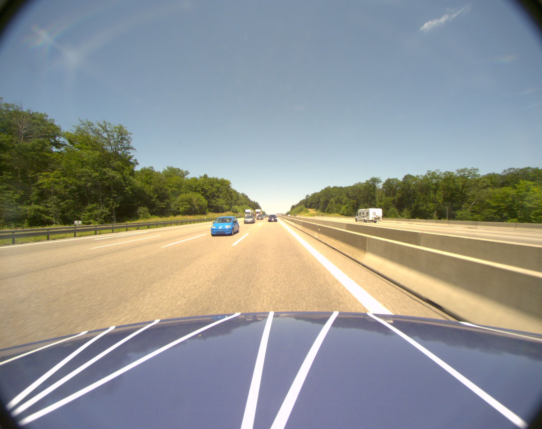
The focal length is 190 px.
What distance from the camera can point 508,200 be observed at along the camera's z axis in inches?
1860

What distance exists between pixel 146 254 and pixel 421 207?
3531 inches

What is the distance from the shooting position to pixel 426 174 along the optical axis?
66.7 meters

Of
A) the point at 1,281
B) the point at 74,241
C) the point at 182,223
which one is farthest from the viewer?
the point at 182,223

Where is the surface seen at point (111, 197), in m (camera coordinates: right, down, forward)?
(-37.12, -4.46, 43.92)

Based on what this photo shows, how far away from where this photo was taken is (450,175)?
59.0m

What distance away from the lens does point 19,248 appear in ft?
37.8

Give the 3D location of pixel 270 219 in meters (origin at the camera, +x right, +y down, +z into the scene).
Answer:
(-0.21, 0.57, 37.02)

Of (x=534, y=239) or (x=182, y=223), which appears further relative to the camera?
(x=182, y=223)

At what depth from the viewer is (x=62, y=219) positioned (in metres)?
39.2

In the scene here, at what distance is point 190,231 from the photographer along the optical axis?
2028 cm

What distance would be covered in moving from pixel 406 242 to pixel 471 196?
75315 mm

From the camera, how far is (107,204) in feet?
143

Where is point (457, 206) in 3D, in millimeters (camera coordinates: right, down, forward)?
(58416, -3141, 59860)

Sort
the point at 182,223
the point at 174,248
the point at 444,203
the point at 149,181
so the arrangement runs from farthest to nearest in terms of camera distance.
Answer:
the point at 444,203
the point at 149,181
the point at 182,223
the point at 174,248

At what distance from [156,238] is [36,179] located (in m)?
48.2

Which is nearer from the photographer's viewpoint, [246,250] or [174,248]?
[246,250]

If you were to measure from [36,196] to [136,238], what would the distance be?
3992cm

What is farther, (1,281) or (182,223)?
(182,223)

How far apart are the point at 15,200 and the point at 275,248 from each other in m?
50.1

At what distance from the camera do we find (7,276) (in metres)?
5.83

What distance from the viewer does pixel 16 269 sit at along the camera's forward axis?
21.9 feet

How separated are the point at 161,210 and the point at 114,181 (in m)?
16.4
